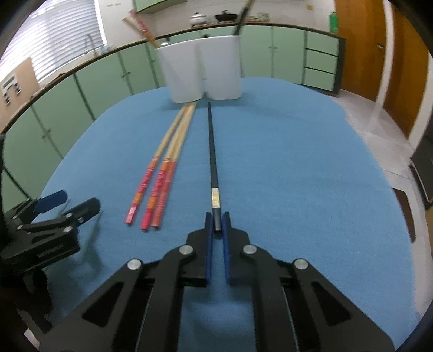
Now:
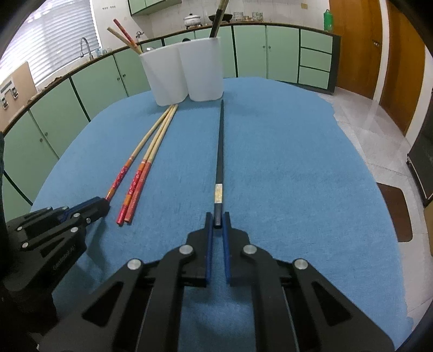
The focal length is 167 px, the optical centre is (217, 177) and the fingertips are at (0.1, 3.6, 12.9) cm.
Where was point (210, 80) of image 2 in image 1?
[229, 78]
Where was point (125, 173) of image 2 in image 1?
[151, 174]
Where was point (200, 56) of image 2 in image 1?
[221, 53]
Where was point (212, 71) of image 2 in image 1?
[232, 69]
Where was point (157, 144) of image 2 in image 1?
[180, 143]
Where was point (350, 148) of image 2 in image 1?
[362, 150]
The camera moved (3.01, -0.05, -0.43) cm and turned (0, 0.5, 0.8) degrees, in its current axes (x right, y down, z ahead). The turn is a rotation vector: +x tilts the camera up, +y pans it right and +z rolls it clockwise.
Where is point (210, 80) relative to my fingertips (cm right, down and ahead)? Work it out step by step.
Match in image 1: (229, 78)
Lens distortion: too large to triangulate
Depth ~ 26.1 cm
Right of the camera ~ -1.2 cm
Down from the camera ~ -17.4 cm
From the fingertips = (right, down, depth) - fingertips = (-1.2, -17.4, 26.1) - (0.1, 3.6, 12.9) = (-1.3, -21.0, 13.2) cm
Between the fingers? no
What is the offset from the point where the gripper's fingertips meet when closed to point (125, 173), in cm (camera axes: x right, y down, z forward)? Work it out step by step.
Match in image 1: (151, 174)
Lens distortion: too large to triangulate
Depth ~ 18.8 cm
Right of the camera ~ -11.7 cm
Down from the camera ~ -0.6 cm
From the fingertips = (right, down, depth) - fingertips = (-11.7, -0.6, 18.8) - (0.1, 3.6, 12.9) = (-11.8, -4.2, 5.9) cm
Between the fingers? no
